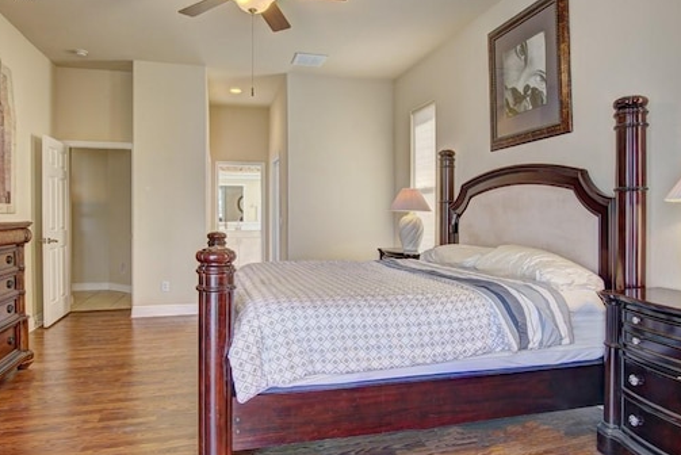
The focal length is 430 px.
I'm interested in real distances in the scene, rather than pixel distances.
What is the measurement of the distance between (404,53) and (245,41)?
1.69m

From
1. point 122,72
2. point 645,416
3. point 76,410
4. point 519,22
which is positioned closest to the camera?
point 645,416

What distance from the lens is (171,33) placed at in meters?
4.01

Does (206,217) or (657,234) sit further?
(206,217)

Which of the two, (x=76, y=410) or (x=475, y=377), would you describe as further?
(x=76, y=410)

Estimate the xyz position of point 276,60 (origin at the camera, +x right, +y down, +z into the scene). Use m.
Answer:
(-0.72, -1.88, 4.77)

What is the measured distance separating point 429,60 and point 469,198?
1.75 meters

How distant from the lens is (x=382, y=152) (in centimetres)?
561

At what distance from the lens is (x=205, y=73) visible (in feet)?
16.6

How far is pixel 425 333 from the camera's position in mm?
1939

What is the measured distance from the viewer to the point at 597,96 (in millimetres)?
2655

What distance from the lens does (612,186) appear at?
2536mm

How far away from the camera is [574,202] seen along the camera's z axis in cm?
273

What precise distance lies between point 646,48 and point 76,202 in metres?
7.02

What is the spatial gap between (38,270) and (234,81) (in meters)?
3.20

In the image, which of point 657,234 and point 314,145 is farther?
point 314,145

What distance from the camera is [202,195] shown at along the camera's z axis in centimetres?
509

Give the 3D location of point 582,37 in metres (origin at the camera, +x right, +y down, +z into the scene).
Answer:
(1.53, -1.21, 2.75)

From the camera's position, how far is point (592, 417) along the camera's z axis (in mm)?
2548

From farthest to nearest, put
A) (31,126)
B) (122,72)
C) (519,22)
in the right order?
(122,72), (31,126), (519,22)

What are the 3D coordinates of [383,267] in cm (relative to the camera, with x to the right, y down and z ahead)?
(32, 30, 326)

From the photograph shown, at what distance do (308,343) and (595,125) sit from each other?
2.20 metres

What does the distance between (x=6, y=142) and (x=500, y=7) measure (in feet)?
14.5
